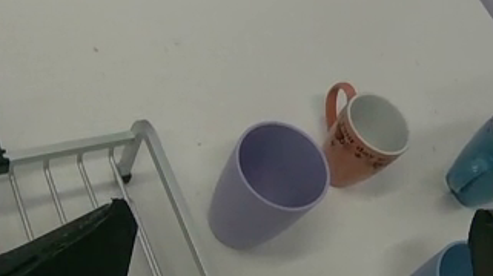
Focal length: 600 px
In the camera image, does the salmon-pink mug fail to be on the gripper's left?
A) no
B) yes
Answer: B
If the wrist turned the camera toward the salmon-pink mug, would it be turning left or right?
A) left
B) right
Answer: B
